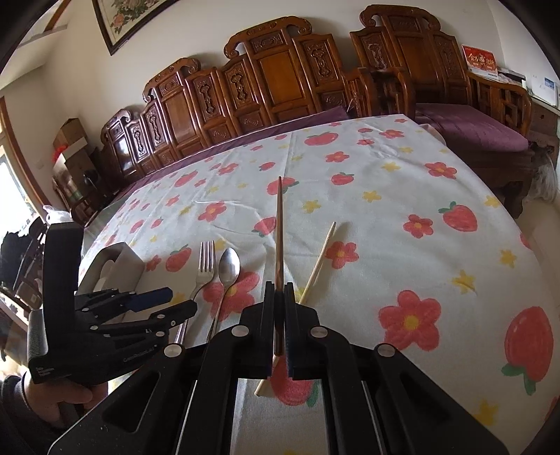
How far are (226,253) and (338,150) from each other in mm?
286

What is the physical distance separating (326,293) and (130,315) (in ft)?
0.892

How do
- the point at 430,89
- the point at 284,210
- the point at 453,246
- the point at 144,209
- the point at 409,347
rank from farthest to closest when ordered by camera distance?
the point at 430,89, the point at 144,209, the point at 284,210, the point at 453,246, the point at 409,347

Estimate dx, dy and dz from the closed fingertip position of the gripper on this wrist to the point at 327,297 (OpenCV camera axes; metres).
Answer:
(0.042, 0.018, 0.053)

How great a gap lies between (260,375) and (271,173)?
364mm

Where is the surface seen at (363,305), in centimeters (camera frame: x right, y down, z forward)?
(7.1, 5.8, 16.5)

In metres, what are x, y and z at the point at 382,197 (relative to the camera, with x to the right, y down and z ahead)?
(0.131, -0.049, 0.249)

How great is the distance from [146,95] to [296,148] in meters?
1.433

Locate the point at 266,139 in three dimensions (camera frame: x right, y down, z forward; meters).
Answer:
(-0.035, -0.273, 0.562)

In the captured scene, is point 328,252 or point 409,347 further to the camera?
point 328,252

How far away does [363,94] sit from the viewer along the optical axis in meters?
0.614

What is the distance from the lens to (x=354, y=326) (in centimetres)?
15.5

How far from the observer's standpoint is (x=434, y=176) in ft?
0.801

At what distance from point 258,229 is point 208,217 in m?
0.115

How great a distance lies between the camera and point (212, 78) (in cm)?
99.6

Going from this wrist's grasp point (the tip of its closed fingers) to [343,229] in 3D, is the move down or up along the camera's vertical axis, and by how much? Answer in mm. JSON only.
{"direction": "up", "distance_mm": 44}

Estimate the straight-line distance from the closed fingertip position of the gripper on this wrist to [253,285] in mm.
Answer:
95

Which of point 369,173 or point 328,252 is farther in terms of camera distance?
point 369,173

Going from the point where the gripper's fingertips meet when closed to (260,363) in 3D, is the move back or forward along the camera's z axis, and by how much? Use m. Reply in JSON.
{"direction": "back", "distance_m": 0.062}

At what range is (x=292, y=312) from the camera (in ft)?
0.307

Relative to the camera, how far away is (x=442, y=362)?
0.342 ft

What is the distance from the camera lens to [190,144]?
125.7cm

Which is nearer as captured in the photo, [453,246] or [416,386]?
[416,386]

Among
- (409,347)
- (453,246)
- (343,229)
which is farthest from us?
(343,229)

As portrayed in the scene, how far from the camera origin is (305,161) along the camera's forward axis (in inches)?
15.04

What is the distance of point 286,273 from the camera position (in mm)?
217
